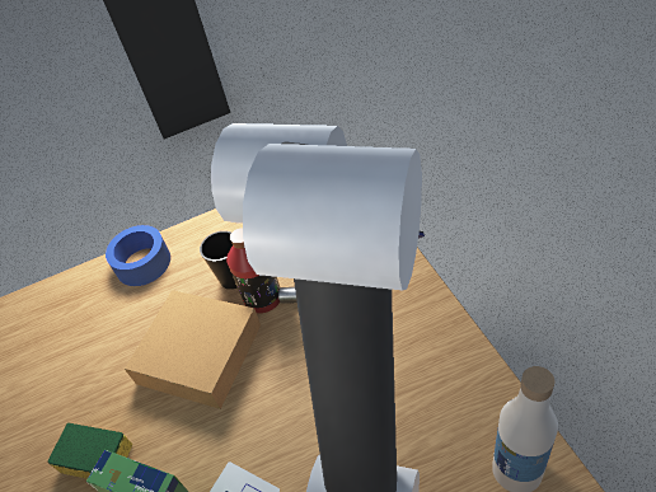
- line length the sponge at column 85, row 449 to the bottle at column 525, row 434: 0.59 metres
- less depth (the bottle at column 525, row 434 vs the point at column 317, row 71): the bottle at column 525, row 434
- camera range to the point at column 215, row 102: 2.54 metres
